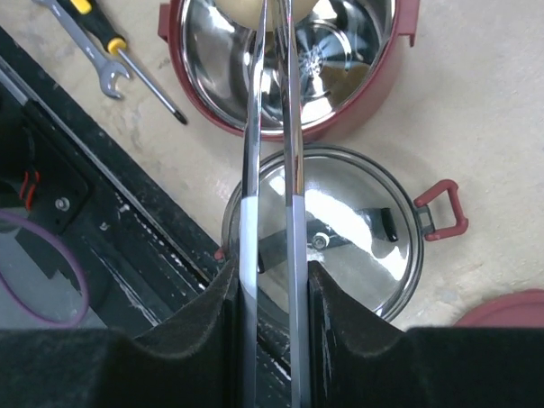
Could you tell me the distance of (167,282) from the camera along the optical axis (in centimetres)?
37.2

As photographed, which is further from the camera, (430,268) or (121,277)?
(121,277)

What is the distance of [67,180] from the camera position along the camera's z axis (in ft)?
1.304

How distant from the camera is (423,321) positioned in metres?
0.298

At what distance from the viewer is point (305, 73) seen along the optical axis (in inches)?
11.82

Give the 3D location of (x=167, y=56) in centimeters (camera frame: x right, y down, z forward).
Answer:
(-9.7, -13.6, 36.2)

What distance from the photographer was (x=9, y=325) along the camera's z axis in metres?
0.440

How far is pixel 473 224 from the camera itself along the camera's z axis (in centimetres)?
28.2

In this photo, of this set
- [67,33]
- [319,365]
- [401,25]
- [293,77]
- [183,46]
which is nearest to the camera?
[319,365]

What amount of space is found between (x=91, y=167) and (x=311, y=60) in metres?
0.243

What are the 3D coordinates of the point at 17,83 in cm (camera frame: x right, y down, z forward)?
(-27.7, -13.1, 42.7)

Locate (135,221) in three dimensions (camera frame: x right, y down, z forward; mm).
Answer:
(-132, 17, 382)

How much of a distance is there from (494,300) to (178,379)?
28.3 centimetres

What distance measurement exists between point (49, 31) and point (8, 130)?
0.113m

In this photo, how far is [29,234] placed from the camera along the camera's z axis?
1.386ft

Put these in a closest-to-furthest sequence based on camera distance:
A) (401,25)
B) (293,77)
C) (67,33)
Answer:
(293,77), (401,25), (67,33)

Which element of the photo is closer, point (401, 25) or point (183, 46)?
point (401, 25)

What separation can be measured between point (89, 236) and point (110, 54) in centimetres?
18.1

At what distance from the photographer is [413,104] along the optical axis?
0.956 ft

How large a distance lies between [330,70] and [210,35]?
3.61 inches

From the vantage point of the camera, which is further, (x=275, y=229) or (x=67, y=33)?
(x=67, y=33)

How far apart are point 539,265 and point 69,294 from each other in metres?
0.427

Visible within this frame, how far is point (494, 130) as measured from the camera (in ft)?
0.897
